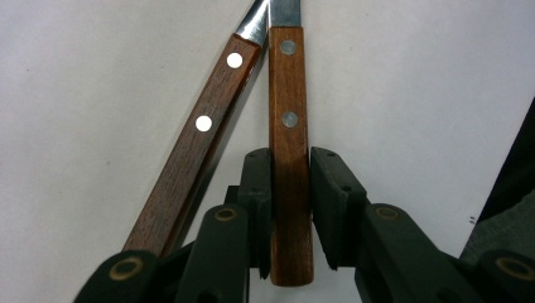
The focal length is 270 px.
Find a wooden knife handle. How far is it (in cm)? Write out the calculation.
Location: (288, 157)
Opposite edges: (269, 143), (307, 143)
Span in pixels = 307 − 269 = 38 px
Real span ≈ 1.2 cm
Depth = focal length × real span / span in pixels = 270 × 1.2 / 38 = 8.5 cm
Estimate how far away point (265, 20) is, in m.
0.11
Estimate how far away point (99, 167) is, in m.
0.11
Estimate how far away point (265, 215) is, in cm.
6.9
